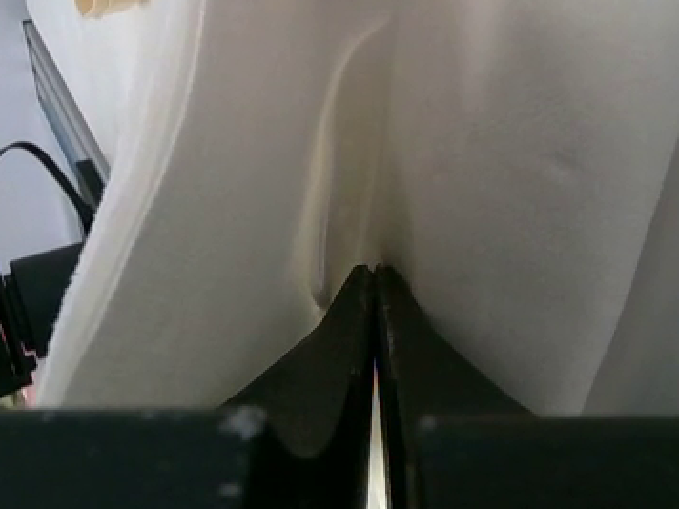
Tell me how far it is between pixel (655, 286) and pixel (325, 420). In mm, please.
50 mm.
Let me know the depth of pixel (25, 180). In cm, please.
75.9 cm.
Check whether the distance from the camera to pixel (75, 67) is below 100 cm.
Yes.
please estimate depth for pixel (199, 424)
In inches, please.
1.4 in.
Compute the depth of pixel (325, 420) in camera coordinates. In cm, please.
7.8 cm.
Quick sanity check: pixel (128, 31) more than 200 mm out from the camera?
Yes.
